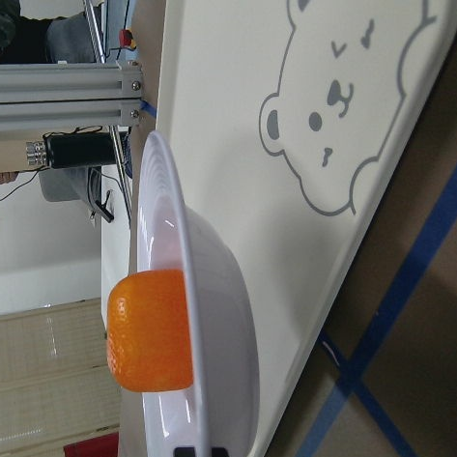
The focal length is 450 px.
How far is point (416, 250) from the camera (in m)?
0.177
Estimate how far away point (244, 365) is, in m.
0.169
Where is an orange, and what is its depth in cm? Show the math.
Pixel: (148, 337)
Opposite edges: (142, 272), (152, 391)
Size in the image = √((152 - 142)² + (391 - 272)²) = 119 px
Physical size ≈ 5.2 cm
Distance = focal length · physical size / size in the image = 450 · 5.2 / 119 = 19.7 cm
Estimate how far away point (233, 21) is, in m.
0.289
